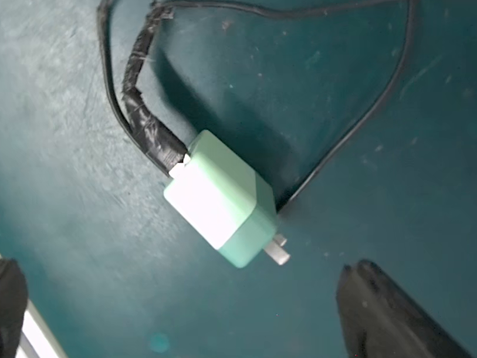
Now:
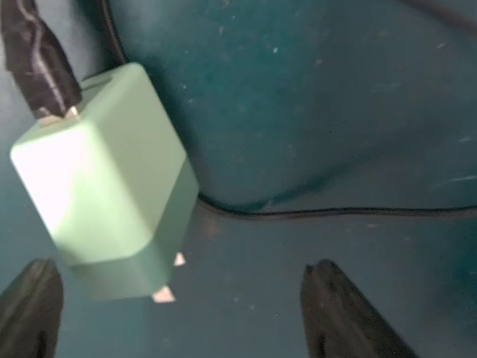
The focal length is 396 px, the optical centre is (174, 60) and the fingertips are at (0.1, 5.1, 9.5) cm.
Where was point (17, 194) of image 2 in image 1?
[152, 261]
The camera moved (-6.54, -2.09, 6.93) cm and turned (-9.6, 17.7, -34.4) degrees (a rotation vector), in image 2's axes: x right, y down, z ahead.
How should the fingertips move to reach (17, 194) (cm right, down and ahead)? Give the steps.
Same point in image 1: (152, 261)
Lens distortion: small, but non-square pixels can throw off triangulation
Estimated depth ≈ 14.0 cm
Right of the camera ≈ -5.6 cm
Down from the camera ≈ 4.4 cm
From the fingertips = (right, down, depth) - fingertips = (-5.6, 4.4, 14.0) - (0.1, 5.1, 9.5) = (-5.7, -0.7, 4.5) cm
Would closing now pinch that exact spot? no
